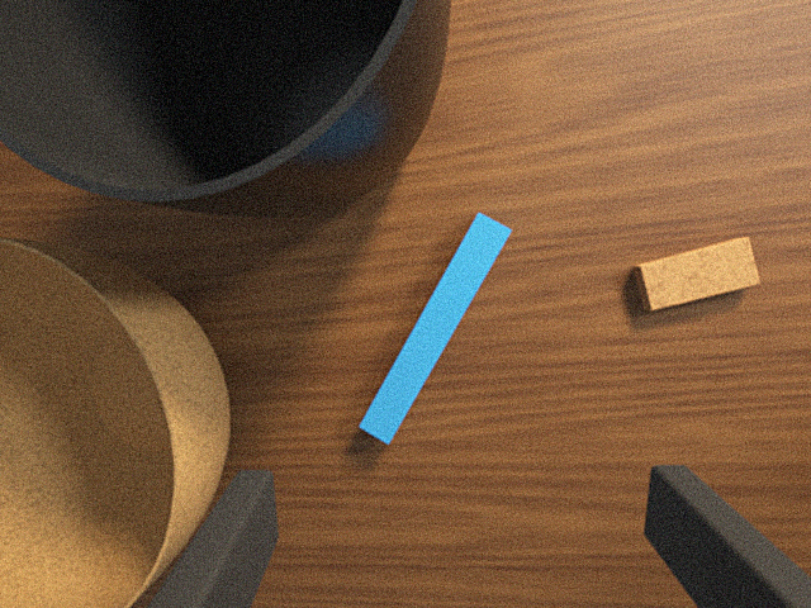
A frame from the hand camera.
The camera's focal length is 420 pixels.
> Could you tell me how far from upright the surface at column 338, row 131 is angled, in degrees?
0
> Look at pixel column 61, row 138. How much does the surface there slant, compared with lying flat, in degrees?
88
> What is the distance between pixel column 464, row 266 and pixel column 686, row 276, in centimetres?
12.8
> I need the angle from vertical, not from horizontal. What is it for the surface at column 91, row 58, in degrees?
6
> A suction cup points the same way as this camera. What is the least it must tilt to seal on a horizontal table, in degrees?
10
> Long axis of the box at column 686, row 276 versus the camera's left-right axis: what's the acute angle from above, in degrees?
16
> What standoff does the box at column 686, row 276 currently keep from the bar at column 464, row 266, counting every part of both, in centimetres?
7.8
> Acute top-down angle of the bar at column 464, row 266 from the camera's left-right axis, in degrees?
61
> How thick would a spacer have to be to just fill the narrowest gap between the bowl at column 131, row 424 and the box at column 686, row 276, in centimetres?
25.3
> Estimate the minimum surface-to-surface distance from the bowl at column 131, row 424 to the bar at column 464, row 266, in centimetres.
7.9
